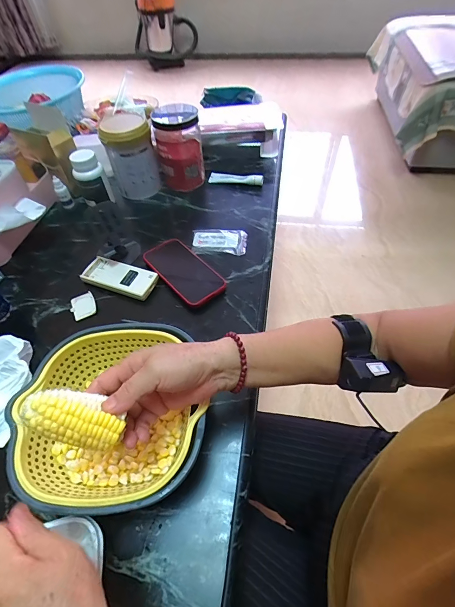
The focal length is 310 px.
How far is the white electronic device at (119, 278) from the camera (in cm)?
55.2
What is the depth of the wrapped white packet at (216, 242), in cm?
60.4
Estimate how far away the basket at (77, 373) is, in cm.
36.7
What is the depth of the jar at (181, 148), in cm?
68.4
